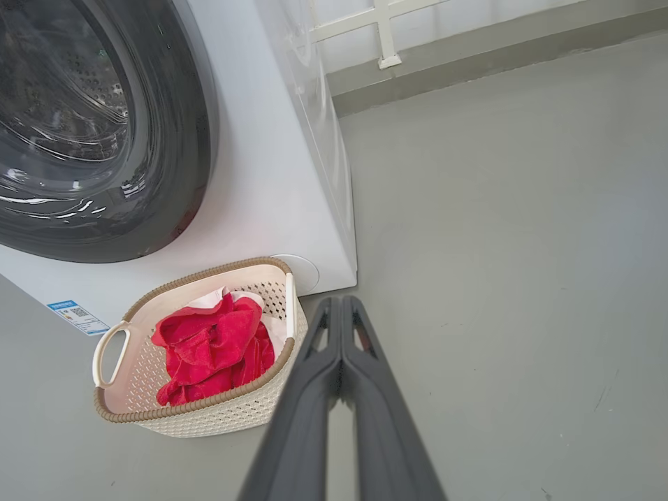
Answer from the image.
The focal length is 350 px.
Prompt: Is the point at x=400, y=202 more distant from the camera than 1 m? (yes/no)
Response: no

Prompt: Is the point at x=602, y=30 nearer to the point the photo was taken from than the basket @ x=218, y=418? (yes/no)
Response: no

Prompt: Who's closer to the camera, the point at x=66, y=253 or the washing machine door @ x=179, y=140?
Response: the washing machine door @ x=179, y=140

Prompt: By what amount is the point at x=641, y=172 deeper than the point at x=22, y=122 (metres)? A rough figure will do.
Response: 0.17 m

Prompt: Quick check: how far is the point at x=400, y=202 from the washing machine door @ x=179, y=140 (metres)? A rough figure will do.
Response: 0.50 m

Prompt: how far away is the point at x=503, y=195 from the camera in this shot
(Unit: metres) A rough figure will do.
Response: 0.69 m

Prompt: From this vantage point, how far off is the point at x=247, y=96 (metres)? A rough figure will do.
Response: 0.38 m

